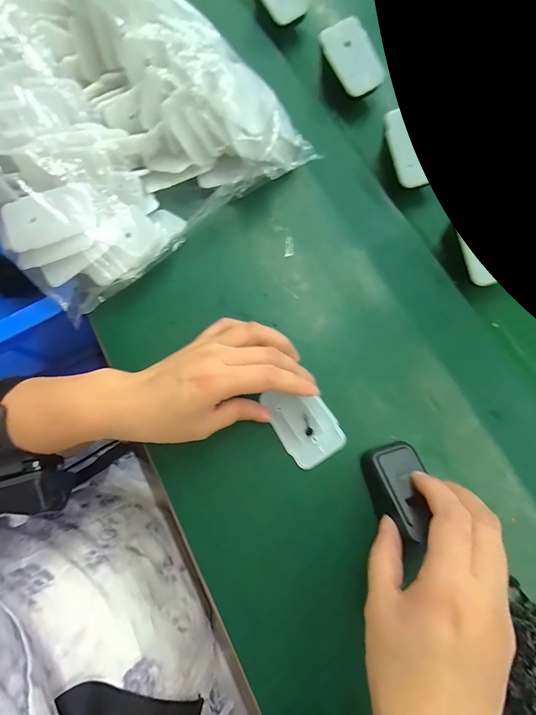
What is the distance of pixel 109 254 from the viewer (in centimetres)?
26.6

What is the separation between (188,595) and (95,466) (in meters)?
0.170

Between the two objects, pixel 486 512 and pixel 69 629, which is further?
pixel 69 629

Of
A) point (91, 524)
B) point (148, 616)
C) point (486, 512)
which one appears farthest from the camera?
point (91, 524)

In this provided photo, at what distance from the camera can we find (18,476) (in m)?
0.233

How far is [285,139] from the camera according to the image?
296 mm

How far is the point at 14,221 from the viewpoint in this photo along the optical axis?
0.848ft

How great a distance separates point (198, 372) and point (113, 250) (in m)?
0.134

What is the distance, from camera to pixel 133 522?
31.9cm

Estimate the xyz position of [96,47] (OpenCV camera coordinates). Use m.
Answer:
(-0.140, -0.254, 0.269)

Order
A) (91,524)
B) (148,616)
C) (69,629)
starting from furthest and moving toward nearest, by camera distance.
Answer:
(91,524) > (148,616) > (69,629)

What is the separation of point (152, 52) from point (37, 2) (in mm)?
109

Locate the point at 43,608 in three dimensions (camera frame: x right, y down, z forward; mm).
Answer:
(-159, 178, 232)

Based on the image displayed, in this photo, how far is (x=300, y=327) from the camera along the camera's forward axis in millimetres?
288

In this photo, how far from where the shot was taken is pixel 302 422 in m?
0.265

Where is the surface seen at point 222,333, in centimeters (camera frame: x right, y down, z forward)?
(-3.4, -1.8, 24.5)

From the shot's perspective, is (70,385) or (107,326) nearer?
(70,385)

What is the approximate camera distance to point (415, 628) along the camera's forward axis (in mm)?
162

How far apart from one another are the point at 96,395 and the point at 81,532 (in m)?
0.144

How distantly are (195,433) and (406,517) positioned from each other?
0.505 ft

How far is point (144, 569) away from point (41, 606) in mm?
78

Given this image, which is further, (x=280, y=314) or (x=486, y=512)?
(x=280, y=314)

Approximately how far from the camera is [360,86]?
0.317 metres
